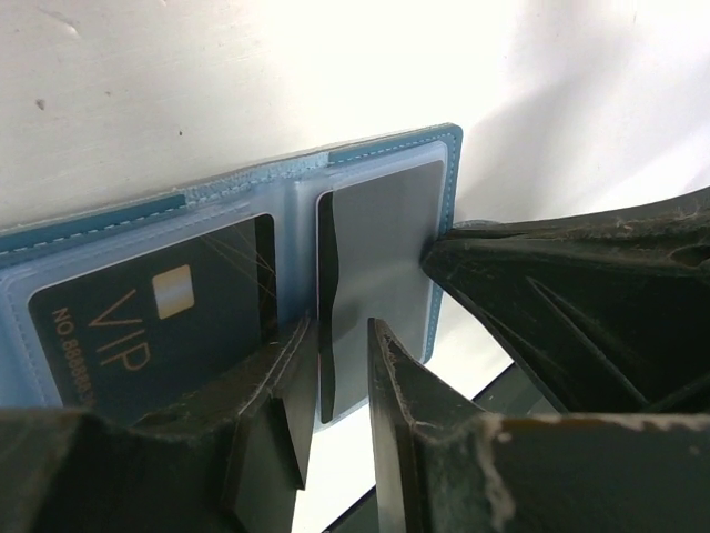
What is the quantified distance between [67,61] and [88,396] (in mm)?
67

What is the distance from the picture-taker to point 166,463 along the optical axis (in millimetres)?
45

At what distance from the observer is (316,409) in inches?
6.75

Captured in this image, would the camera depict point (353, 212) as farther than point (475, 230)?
No

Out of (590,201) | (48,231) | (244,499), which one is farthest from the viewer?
(590,201)

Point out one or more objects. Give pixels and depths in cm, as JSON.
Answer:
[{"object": "grey card", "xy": [389, 245], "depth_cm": 15.6}, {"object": "black VIP card", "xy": [133, 312], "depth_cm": 10.4}, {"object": "card holder", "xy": [46, 238], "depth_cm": 9.1}]

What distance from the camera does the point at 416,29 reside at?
0.441ft

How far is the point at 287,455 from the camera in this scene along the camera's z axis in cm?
10.3

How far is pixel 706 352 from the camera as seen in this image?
121 millimetres

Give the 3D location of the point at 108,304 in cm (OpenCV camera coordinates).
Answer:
(-5.1, 0.8, 9.9)

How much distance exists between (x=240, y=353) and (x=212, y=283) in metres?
0.025

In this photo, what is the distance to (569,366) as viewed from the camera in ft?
0.489

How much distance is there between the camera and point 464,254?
0.156 meters

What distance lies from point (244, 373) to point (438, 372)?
15.4 centimetres

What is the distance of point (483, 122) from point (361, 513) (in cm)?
19.1

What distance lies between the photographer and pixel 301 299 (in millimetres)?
140

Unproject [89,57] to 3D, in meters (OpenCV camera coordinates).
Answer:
(-0.048, -0.037, 0.086)

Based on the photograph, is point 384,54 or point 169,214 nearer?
point 169,214
